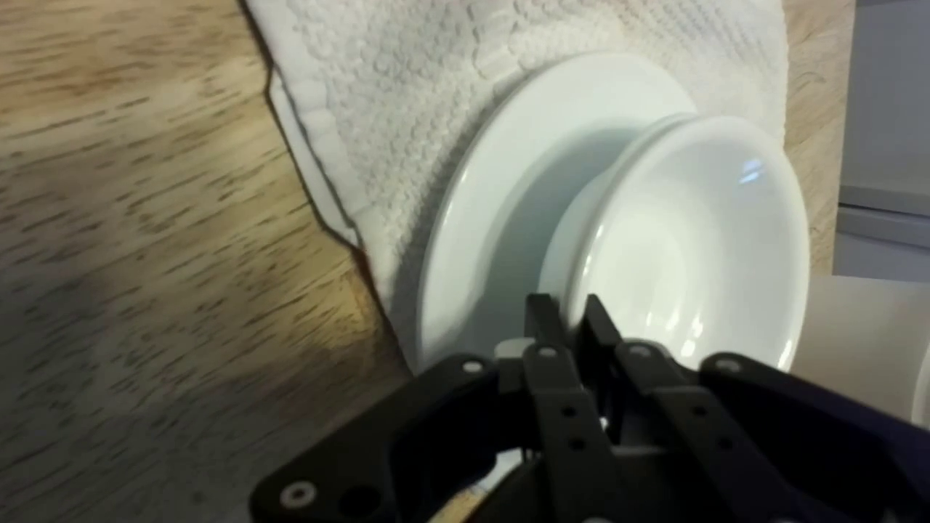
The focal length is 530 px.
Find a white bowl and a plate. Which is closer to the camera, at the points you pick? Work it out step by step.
White bowl: at (679, 238), depth ≈ 21.9 cm
Plate: at (567, 122), depth ≈ 17.5 cm
Depths: 17.5 < 21.9
Closer to the camera: plate
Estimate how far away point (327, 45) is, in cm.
13.7
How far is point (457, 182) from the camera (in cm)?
15.1
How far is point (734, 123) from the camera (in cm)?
17.3
